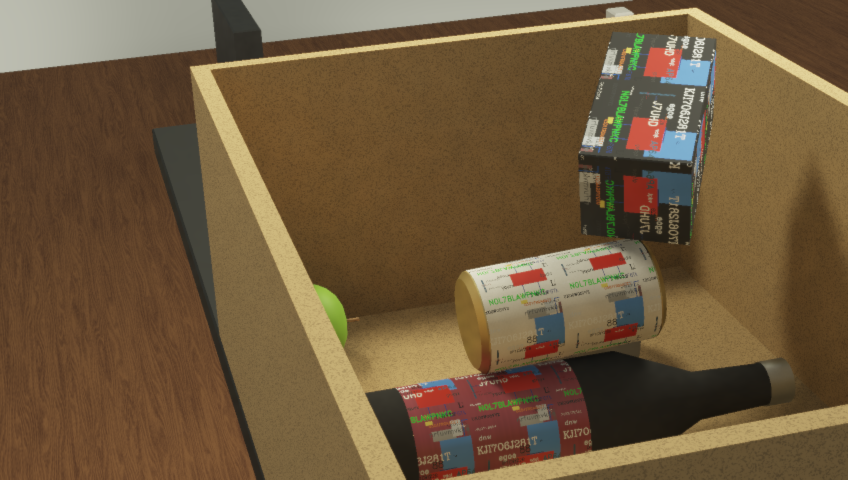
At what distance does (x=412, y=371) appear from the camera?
1.09m

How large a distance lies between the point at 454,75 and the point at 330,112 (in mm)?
99

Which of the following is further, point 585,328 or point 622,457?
point 585,328

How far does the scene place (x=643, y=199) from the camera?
0.92 meters

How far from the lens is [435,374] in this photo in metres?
1.09

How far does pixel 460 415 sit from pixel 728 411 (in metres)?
0.19

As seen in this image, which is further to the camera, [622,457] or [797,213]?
[797,213]

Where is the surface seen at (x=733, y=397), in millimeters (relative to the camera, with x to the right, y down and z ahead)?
(200, 102, 960)

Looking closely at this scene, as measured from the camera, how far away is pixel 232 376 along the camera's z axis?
1.11 m

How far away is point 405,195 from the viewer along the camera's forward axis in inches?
45.35

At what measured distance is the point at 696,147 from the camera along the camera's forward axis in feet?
2.98

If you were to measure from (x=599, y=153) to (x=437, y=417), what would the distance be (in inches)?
7.42

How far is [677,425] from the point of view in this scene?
0.94 m

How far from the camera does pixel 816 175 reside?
3.258 ft

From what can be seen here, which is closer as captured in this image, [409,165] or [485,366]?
[485,366]

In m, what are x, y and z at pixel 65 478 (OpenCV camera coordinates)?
(-0.659, 0.439, 2.725)

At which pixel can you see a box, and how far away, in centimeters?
(647, 138), 90.9 centimeters

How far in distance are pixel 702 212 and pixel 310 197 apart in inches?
12.35
